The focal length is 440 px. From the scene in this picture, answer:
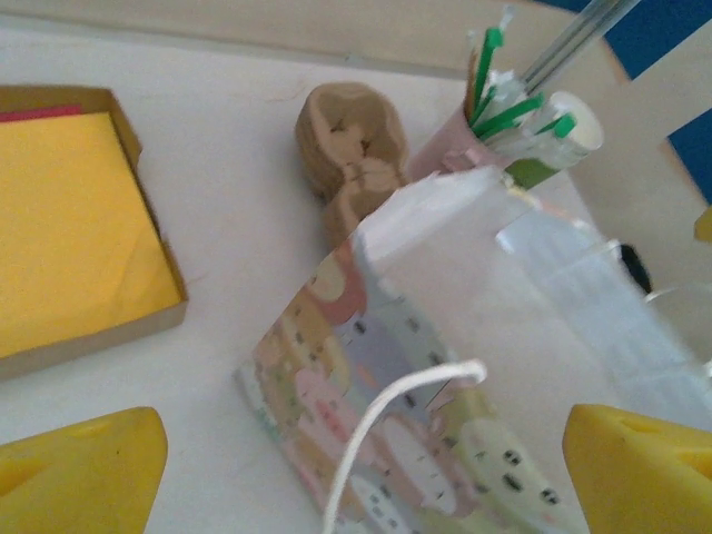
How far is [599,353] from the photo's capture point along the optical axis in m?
0.26

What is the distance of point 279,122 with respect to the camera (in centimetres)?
51.6

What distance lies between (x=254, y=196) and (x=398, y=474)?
326 millimetres

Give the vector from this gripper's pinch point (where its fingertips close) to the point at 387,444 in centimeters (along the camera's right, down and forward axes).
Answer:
(1.4, 5.2, 12.0)

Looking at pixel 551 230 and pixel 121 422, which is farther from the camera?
pixel 551 230

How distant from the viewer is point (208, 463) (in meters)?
0.34

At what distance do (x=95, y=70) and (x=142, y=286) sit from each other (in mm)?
248

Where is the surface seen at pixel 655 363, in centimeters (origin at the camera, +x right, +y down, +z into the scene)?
(16.0, 5.2, 23.1)

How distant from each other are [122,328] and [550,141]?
0.41 metres

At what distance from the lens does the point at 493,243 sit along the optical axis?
10.34 inches

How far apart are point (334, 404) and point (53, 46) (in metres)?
0.46

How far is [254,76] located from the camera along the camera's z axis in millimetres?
528

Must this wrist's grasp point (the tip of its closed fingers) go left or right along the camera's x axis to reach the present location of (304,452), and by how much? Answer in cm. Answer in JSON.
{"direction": "left", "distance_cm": 3.9}

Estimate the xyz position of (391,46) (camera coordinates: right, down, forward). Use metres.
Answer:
(0.052, -0.334, 0.661)

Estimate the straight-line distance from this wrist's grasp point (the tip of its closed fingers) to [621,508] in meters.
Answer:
0.05

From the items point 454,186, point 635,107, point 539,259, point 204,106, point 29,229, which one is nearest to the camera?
point 454,186

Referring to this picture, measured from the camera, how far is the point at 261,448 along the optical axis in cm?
36.4

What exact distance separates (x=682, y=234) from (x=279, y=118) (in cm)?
63.3

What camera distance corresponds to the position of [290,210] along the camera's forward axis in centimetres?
47.2

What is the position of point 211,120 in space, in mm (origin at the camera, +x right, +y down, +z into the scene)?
(-158, -159, 475)

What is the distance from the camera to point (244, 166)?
1.539 ft

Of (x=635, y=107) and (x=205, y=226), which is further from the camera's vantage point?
(x=635, y=107)

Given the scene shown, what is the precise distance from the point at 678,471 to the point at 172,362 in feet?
1.19

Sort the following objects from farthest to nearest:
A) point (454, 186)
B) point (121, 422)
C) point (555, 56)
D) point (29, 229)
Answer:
1. point (555, 56)
2. point (29, 229)
3. point (454, 186)
4. point (121, 422)

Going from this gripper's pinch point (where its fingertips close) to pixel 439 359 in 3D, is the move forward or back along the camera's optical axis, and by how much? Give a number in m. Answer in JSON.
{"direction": "forward", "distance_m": 0.069}

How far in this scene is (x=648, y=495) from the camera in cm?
6.8

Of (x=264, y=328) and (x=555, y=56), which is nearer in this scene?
(x=264, y=328)
